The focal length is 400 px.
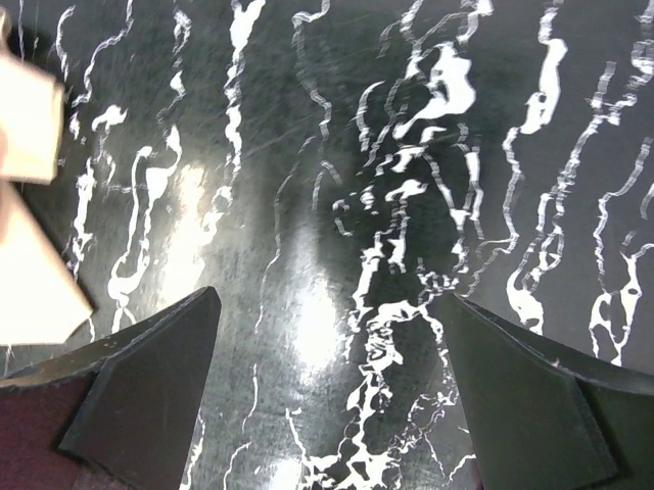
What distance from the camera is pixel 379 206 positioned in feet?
0.807

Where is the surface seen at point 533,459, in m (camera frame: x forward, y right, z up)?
(0.083, 0.042, -0.044)

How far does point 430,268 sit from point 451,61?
4.81 inches

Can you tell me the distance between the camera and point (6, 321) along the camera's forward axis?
0.268 m

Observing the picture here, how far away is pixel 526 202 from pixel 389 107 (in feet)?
0.327

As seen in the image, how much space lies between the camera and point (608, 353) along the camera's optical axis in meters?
0.251

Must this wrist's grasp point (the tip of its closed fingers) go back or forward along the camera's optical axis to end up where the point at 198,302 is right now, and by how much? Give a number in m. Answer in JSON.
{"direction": "back", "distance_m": 0.020}

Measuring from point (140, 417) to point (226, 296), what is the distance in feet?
0.578

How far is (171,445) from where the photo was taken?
107 millimetres

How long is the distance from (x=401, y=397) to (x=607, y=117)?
0.694 ft

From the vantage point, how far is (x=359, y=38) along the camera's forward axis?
230mm

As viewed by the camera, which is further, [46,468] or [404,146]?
[404,146]

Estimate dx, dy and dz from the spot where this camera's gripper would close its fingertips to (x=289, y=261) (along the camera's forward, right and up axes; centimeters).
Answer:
(10.7, -2.5, 1.2)

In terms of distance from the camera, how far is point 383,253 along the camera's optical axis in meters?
0.251

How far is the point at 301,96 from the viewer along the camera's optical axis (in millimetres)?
238

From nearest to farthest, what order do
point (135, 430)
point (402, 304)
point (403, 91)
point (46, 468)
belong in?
point (46, 468) → point (135, 430) → point (403, 91) → point (402, 304)

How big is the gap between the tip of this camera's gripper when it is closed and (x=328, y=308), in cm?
11.3

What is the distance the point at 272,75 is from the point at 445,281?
0.537 ft

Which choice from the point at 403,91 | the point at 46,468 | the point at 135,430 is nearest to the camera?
the point at 46,468

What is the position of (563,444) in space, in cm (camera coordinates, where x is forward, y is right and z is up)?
(7.2, 4.2, -3.6)

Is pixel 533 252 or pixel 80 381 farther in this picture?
pixel 533 252

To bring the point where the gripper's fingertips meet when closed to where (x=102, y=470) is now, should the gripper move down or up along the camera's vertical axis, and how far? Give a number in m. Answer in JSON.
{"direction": "down", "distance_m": 0.023}

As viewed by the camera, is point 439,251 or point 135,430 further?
point 439,251

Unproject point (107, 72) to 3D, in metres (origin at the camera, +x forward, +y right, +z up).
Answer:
(0.244, -0.138, 0.109)

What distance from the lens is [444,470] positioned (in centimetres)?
27.5

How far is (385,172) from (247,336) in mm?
140

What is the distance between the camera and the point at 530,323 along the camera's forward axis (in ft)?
0.826
